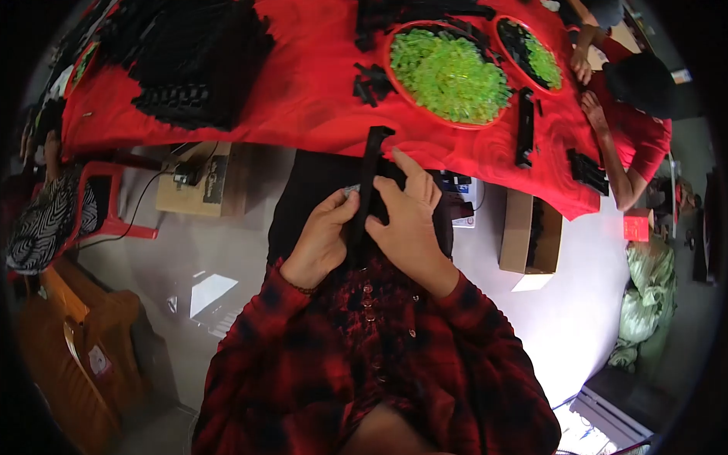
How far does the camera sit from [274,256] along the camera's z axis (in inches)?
18.31

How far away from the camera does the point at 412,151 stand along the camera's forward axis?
36.9 centimetres

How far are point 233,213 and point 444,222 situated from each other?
0.69m

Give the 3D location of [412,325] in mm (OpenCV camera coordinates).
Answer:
(59, 120, 268)

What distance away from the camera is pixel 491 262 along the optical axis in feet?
2.88

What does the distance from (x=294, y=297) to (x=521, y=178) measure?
474 millimetres

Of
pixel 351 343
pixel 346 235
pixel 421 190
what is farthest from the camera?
pixel 346 235

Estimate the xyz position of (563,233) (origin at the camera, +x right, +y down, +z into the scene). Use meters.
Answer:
(0.913, 0.026, 0.795)

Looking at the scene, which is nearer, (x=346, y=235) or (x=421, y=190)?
(x=421, y=190)

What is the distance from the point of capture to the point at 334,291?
0.33 m

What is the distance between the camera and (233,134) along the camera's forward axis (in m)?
0.35

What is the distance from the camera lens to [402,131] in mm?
359

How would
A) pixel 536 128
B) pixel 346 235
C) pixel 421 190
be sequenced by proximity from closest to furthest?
pixel 421 190
pixel 346 235
pixel 536 128

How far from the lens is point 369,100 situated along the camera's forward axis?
0.36 m

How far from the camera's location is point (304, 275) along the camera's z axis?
29.6 centimetres

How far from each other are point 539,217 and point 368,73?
3.392 feet

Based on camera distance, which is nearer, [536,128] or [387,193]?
[387,193]

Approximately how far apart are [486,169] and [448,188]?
404 mm

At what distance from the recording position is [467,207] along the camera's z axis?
762 mm

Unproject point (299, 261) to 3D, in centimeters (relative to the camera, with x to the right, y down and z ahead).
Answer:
(-8.3, 4.3, 29.6)

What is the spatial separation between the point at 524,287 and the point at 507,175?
723 mm

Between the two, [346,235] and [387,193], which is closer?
[387,193]

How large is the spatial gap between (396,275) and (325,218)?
0.14m
